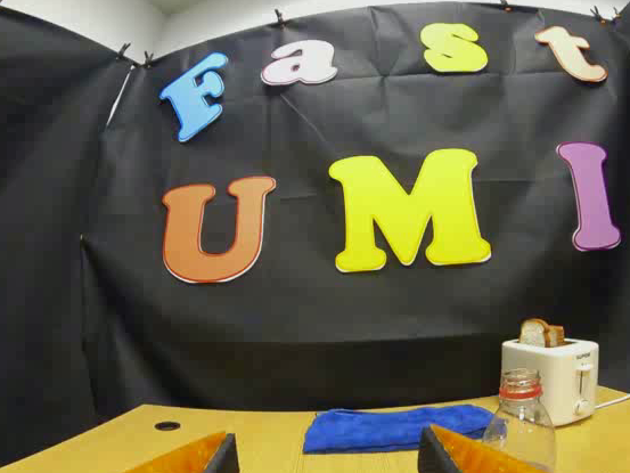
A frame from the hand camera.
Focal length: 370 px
the surface at (x=278, y=161) depth from viewpoint (inches): 34.8
extra depth of the surface at (x=105, y=89) over the surface at (x=367, y=234) (inches): 9.8
depth of the surface at (x=542, y=335) (inches): 20.4
